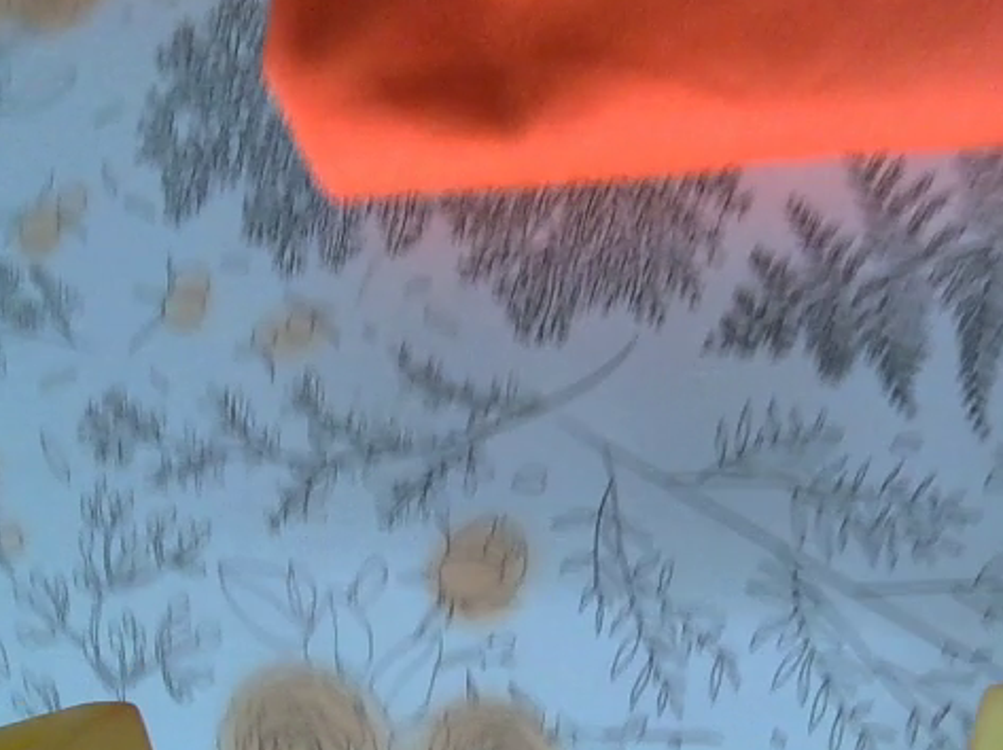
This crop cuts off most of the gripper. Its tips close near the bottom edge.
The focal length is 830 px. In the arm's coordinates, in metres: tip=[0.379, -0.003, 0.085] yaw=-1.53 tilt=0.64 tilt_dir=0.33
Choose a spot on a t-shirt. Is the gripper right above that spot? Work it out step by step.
T-shirt: pixel (705, 43)
Going straight down, the gripper lands at: (629, 667)
Error right in the picture ≈ 0.021 m
Error up in the picture ≈ 0.104 m
Picture right, in the arm's axes = (cos(yaw), sin(yaw)) = (cos(-1.53), sin(-1.53)) = (0.041, -0.999)
Picture up, in the arm's axes = (-sin(yaw), cos(yaw)) = (0.999, 0.041)
Move = error right · picture right + error up · picture up = 0.021 · (0.041, -0.999) + 0.104 · (0.999, 0.041) = (0.105, -0.017) m
Goal = tip + move = (0.379, -0.003) + (0.105, -0.017) = (0.484, -0.020) m
Length of the move = √(0.105² + (-0.017)²) = 0.106 m
Lined up (within 0.02 m)? 0.106 ≥ 0.02, so no
